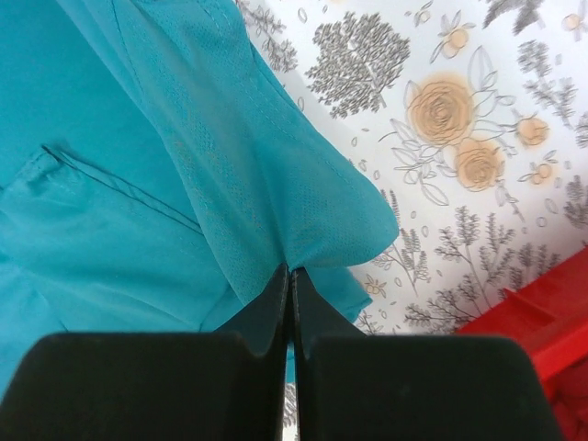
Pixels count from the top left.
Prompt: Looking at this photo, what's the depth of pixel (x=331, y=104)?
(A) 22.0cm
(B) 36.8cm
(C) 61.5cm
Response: A

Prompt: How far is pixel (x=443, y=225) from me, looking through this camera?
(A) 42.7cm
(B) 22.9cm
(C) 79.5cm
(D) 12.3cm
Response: B

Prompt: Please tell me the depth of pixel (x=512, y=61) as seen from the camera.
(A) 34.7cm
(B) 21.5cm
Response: B

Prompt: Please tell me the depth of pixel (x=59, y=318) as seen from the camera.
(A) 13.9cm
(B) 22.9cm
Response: B

